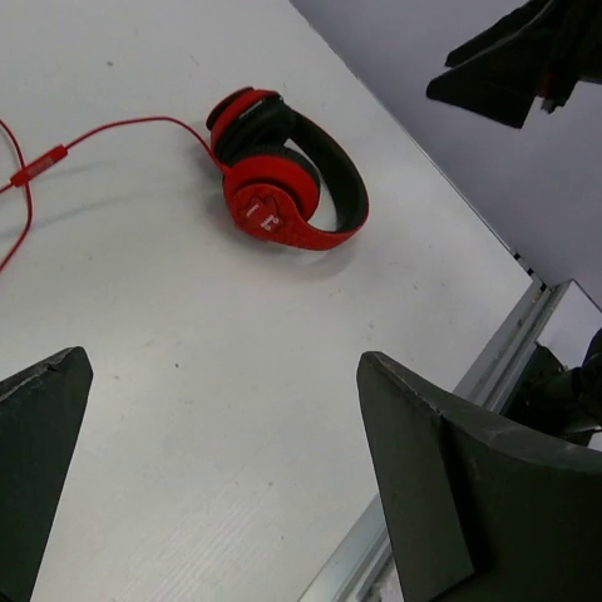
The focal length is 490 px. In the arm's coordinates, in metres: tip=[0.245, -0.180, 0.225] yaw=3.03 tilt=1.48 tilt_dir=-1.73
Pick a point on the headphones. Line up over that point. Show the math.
Headphones: pixel (271, 182)
Spot straight below the gripper: (82, 497)
Offset right in the picture ≈ 0.098 m
Offset up in the picture ≈ 0.251 m
Picture right, in the arm's axes = (cos(yaw), sin(yaw)) = (cos(3.03), sin(3.03)) = (-0.994, 0.111)
Picture up, in the arm's axes = (-sin(yaw), cos(yaw)) = (-0.111, -0.994)
Move = offset right × picture right + offset up × picture up = 0.098 × (-0.994, 0.111) + 0.251 × (-0.111, -0.994) = (-0.125, -0.239) m
New position = tip + move = (0.245, -0.180) + (-0.125, -0.239) = (0.120, -0.419) m
Length of the move = √((-0.125)² + (-0.239)²) = 0.270 m
Already lined up (within 0.02 m)? 0.270 ≥ 0.02, so no
